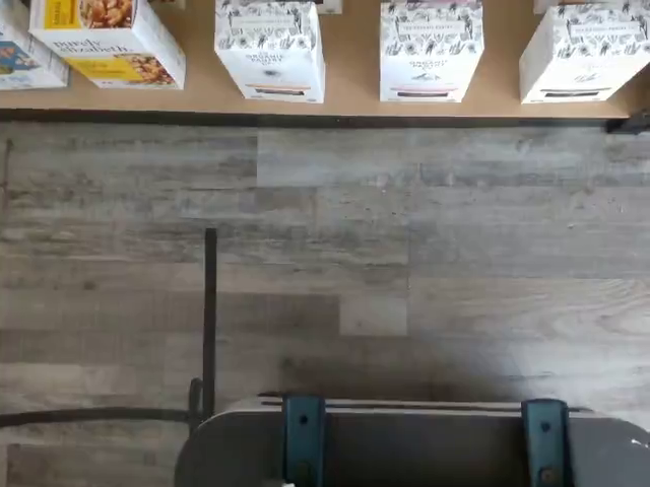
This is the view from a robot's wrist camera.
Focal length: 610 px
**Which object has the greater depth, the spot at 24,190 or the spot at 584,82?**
The spot at 24,190.

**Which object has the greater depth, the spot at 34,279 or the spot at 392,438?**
The spot at 34,279.

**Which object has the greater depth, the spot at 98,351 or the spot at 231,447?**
The spot at 98,351.

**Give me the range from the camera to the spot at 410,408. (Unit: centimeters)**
66 cm.

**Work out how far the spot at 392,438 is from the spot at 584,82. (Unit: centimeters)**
52 cm.

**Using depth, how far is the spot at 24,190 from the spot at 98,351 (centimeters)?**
29 cm.

